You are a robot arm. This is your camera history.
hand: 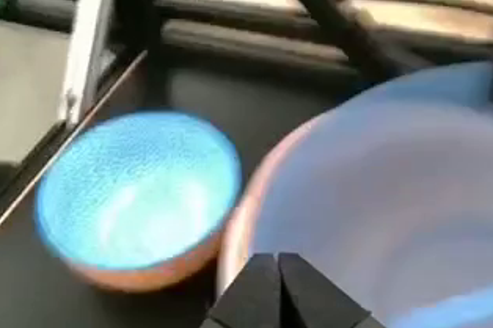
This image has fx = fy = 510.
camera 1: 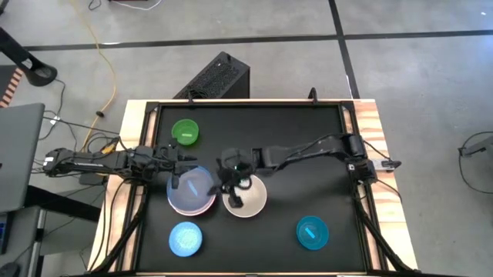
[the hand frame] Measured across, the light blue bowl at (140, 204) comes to 4.9 inches.
